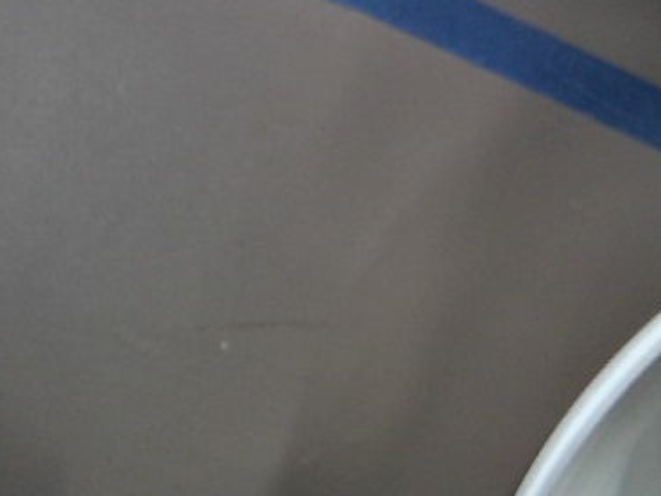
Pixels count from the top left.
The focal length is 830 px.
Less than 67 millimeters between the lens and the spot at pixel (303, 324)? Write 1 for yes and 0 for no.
0
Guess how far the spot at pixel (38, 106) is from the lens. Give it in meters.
0.138 meters
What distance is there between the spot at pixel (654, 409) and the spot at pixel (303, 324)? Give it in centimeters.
6.7 centimeters
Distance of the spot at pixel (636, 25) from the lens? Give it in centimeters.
14.9 centimeters
